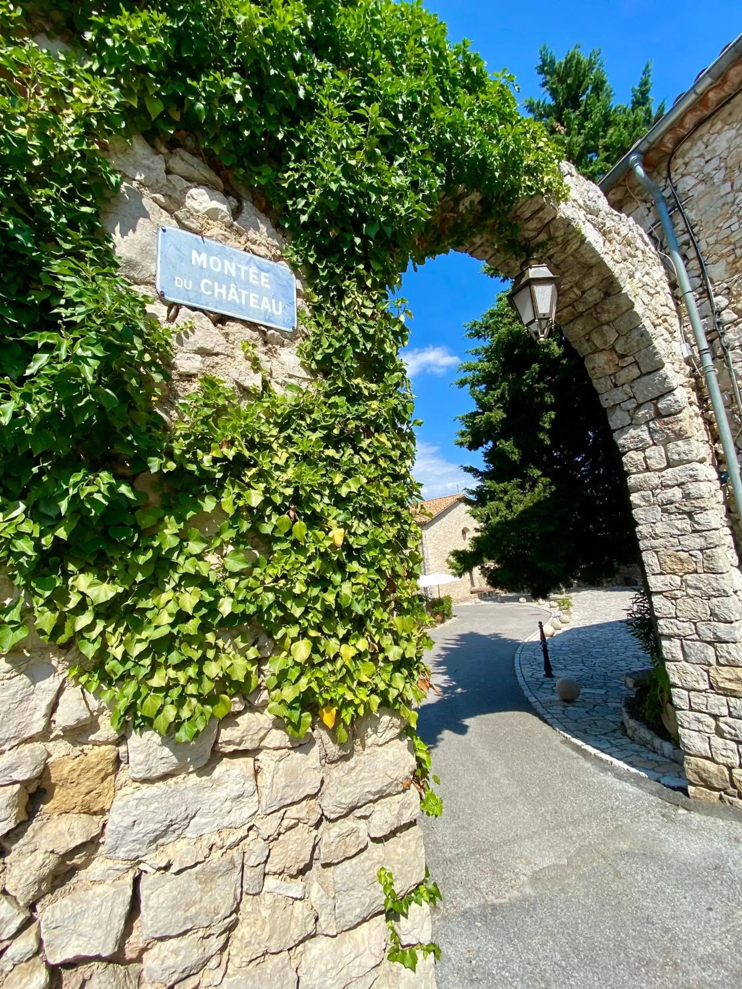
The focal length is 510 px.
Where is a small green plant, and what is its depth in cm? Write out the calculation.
Pixel: (654, 650)
Edge pixels: (638, 590), (661, 719)
Apparent size = sqrt((661 - 638)**2 + (719 - 590)**2) = 131 px
Physical size ~ 110.5 cm
Depth = focal length * physical size / apparent size = 510 * 110.5 / 131 = 430.2 cm
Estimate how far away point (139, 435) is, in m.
1.542
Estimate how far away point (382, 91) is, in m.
2.018
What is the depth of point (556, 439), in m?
5.348
